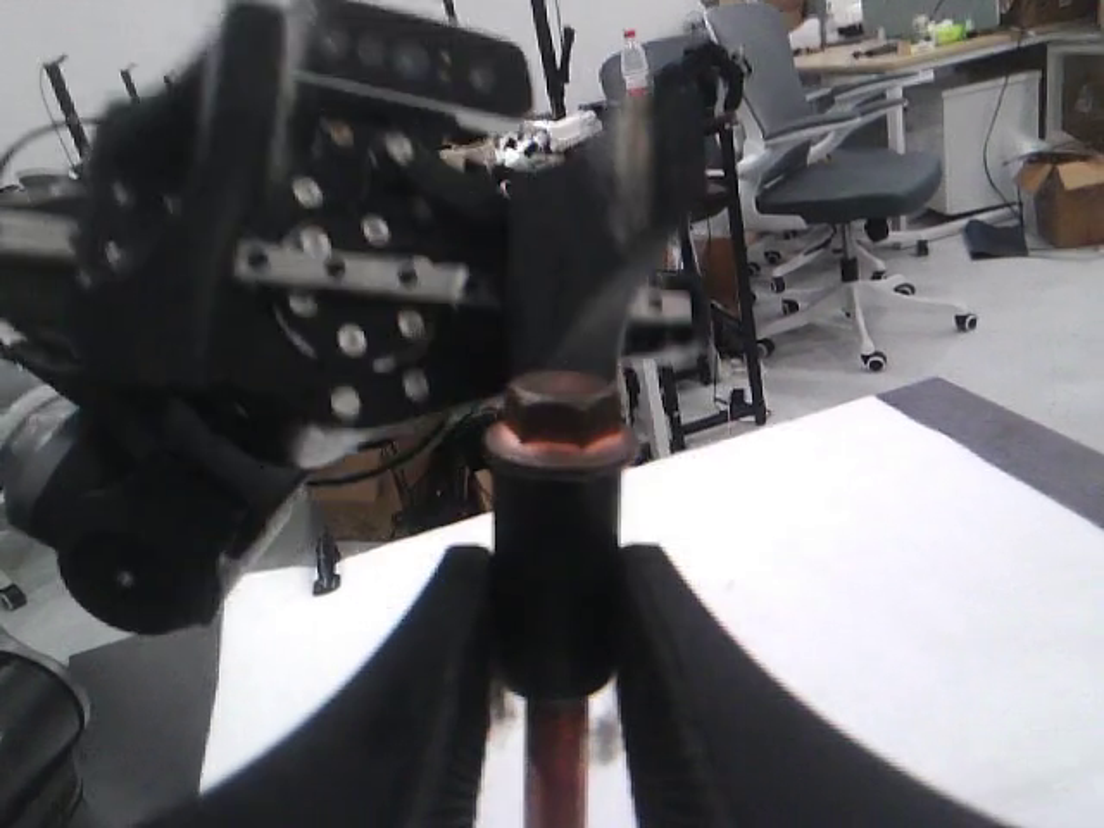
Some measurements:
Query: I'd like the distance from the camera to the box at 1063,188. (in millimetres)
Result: 2979 millimetres
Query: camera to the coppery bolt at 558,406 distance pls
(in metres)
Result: 0.105 metres
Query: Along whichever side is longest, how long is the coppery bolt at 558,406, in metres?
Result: 0.015 metres
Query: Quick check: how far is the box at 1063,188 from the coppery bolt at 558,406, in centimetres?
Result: 344.4 centimetres
